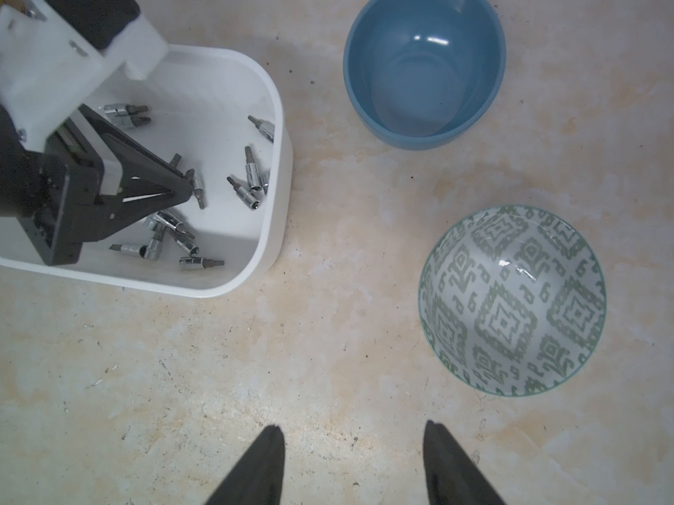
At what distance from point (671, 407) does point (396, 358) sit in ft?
0.712

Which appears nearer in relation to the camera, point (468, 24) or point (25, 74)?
point (25, 74)

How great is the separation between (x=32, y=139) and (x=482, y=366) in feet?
0.937

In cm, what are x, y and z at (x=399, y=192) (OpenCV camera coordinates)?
(5.5, -4.9, 24.7)

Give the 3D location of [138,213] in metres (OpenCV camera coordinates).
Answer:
(-0.141, -0.025, 0.213)

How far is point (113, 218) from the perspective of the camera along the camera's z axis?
193mm

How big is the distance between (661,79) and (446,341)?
0.264 m

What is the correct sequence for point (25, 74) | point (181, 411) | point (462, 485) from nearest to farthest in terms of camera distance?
point (462, 485) → point (25, 74) → point (181, 411)

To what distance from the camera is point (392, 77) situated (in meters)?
0.249

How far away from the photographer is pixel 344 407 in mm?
244

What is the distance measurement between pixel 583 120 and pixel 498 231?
0.404 feet

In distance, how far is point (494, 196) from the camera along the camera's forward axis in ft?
0.765

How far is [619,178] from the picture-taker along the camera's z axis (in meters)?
0.218

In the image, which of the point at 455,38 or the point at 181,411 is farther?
the point at 181,411

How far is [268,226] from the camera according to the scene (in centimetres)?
20.0

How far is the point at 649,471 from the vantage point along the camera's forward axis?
0.201 m

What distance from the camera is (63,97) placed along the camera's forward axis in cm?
14.9

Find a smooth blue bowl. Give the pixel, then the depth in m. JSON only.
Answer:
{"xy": [424, 75], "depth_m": 0.245}

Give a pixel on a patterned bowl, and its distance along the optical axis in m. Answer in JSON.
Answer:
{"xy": [512, 301], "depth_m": 0.215}
